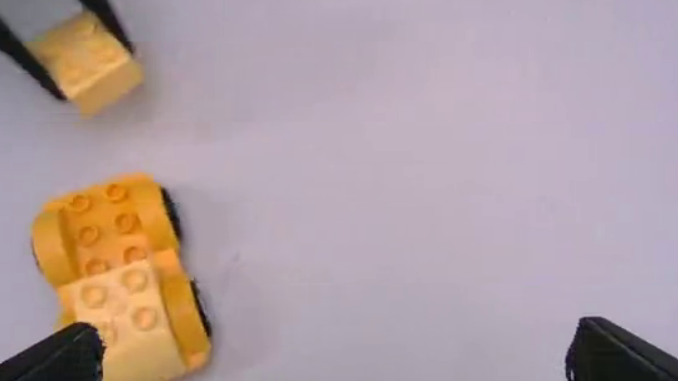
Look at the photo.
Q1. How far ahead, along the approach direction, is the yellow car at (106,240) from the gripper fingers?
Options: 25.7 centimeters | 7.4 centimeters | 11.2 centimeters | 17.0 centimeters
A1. 11.2 centimeters

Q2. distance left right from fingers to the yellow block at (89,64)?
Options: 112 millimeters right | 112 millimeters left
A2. 112 millimeters left

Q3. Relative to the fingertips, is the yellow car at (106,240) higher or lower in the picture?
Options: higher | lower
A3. higher

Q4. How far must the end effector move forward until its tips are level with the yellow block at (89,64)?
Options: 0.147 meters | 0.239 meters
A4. 0.147 meters

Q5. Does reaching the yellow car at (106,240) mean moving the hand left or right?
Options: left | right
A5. left

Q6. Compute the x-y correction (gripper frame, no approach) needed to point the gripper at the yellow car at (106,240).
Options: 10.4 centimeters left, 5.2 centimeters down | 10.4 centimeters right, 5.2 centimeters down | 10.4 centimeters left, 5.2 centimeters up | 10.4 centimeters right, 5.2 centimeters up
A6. 10.4 centimeters left, 5.2 centimeters down

